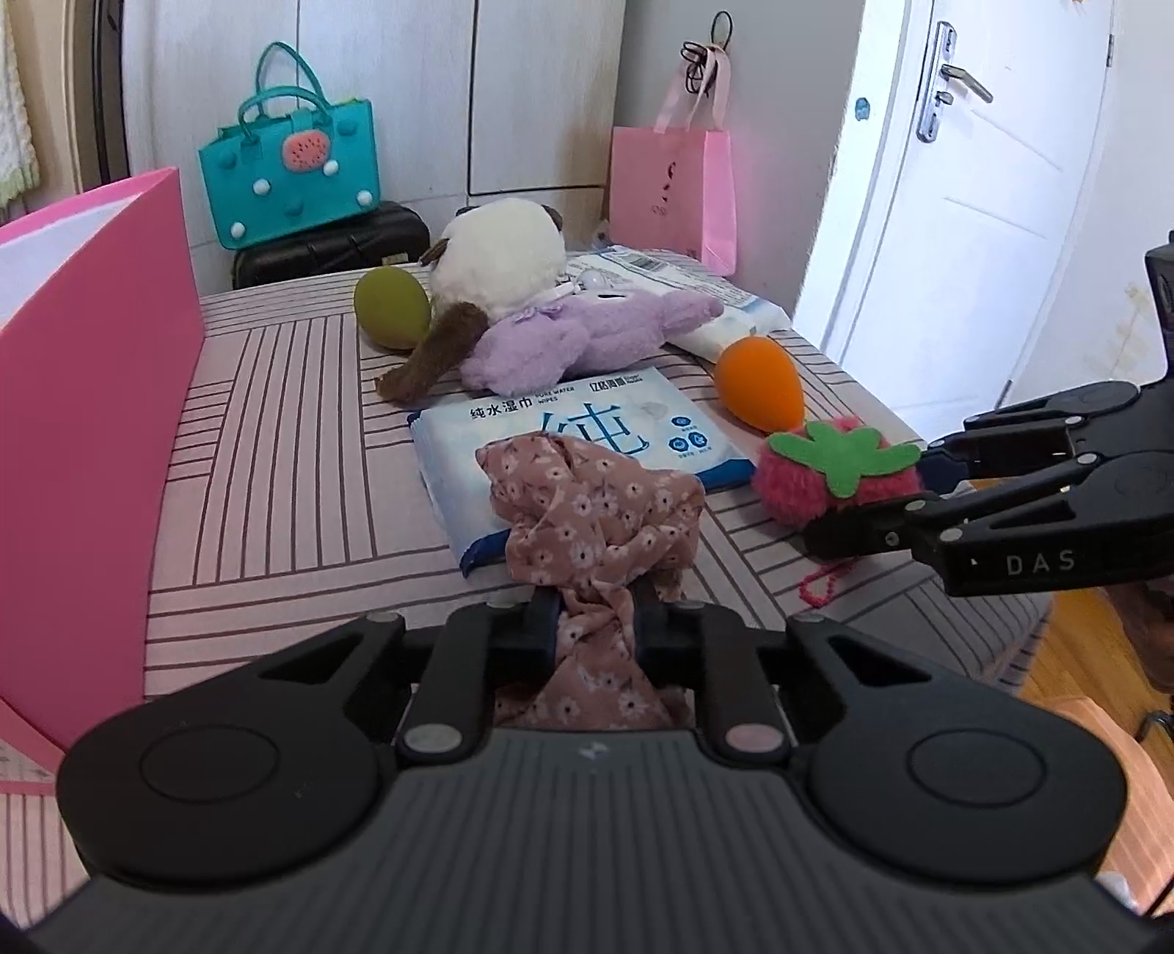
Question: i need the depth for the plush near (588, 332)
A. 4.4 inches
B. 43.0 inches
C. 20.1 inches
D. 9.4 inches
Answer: D. 9.4 inches

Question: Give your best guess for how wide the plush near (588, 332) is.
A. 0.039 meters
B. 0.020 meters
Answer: A. 0.039 meters

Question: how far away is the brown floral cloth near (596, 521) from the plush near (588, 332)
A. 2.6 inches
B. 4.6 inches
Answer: B. 4.6 inches

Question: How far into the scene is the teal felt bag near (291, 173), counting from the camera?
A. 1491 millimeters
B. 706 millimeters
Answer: B. 706 millimeters

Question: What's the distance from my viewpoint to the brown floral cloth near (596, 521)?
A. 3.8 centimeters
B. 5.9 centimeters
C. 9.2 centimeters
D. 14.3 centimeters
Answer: D. 14.3 centimeters

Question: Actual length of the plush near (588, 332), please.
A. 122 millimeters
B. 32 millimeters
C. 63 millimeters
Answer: A. 122 millimeters

